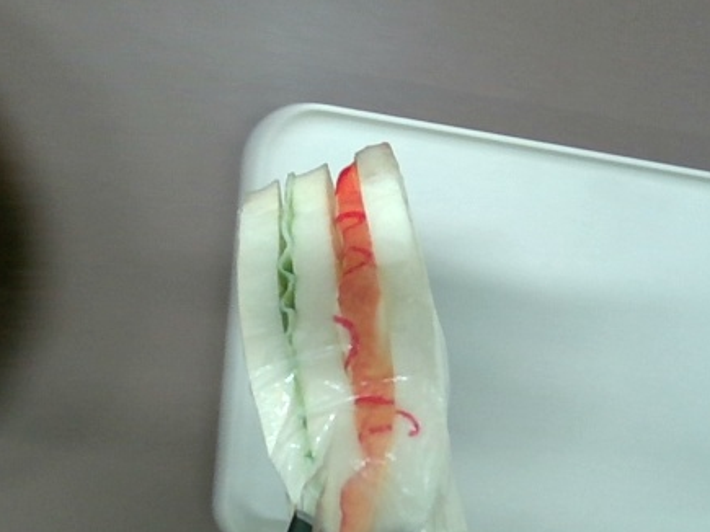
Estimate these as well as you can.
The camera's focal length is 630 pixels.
What distance separates point (224, 309) from the camera? -> 36.2 centimeters
What distance separates point (382, 137) from the camera? -> 34.3 centimeters
What distance separates the cream tray at pixel (648, 364) from the camera? -> 36.3 centimeters
What distance separates the sandwich at pixel (353, 345) from the camera? -> 14.7 centimeters
